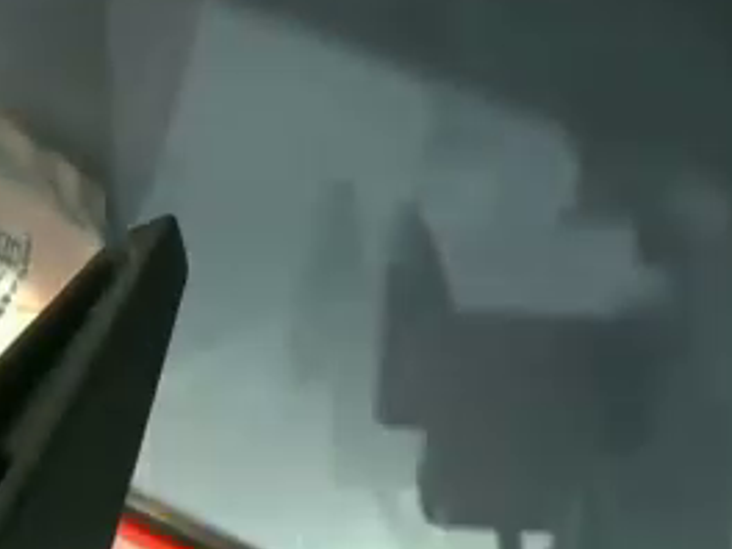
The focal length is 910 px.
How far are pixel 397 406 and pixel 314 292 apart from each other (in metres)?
0.04

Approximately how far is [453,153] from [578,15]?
51mm

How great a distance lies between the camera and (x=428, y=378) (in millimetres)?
232

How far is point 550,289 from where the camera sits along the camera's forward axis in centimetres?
23.0

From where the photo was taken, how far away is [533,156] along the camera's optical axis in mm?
238

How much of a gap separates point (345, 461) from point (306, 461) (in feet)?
0.03

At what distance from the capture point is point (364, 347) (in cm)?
23.8

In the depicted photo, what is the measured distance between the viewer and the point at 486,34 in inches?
9.73

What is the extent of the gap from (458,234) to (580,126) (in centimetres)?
4.3

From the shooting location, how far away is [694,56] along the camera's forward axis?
23.4cm

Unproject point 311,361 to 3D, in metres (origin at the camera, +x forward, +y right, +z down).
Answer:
(0.240, -0.013, 0.023)

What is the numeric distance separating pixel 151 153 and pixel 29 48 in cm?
5.4

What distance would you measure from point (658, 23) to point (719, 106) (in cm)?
2.9

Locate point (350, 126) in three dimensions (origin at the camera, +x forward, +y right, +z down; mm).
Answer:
(251, -3, -41)

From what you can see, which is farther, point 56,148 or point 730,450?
point 56,148

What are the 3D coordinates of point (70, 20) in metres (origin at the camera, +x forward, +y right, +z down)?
(0.278, -0.087, -0.075)

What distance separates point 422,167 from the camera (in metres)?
0.24

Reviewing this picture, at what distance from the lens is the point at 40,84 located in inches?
10.88

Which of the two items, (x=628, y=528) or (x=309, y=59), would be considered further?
(x=309, y=59)

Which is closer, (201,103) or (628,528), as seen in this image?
(628,528)

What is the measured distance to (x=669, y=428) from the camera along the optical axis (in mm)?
217
